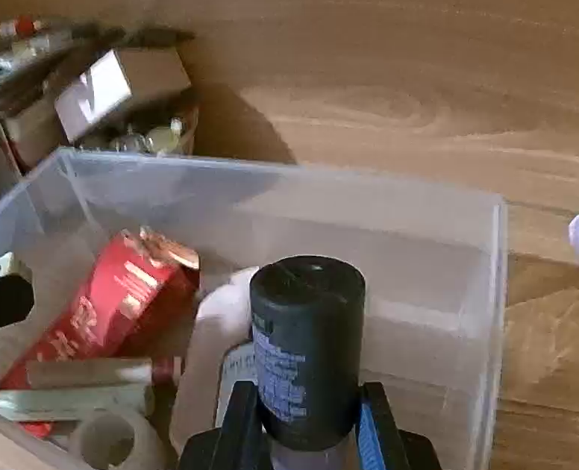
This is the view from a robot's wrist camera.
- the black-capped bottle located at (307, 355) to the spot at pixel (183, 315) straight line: 0.167 meters
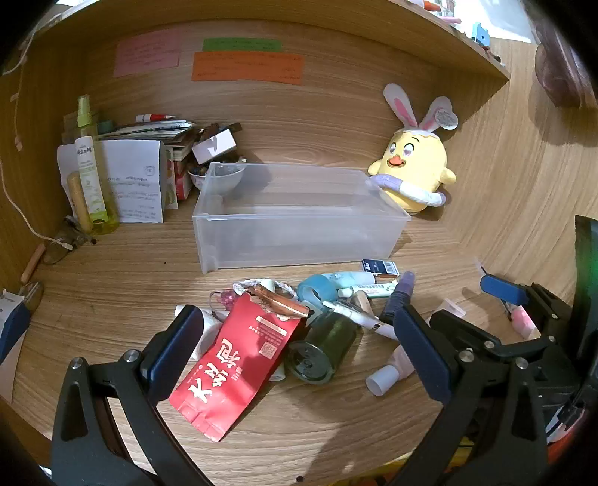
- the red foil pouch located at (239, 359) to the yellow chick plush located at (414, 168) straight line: 0.407 meters
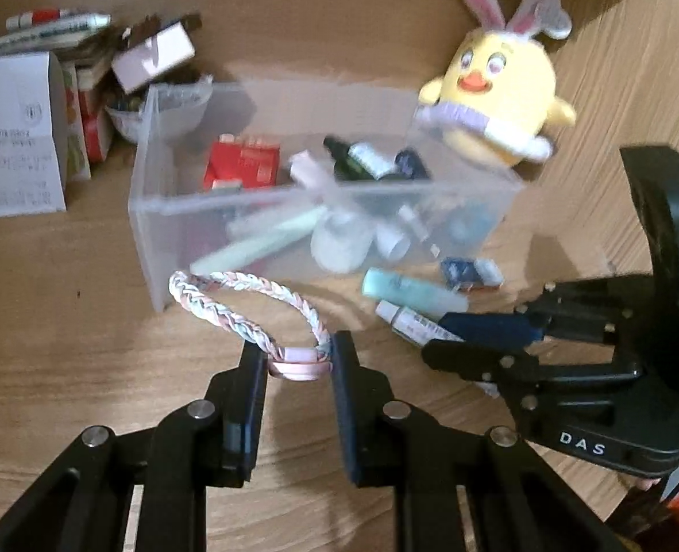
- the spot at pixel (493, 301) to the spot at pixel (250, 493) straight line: 0.211 meters
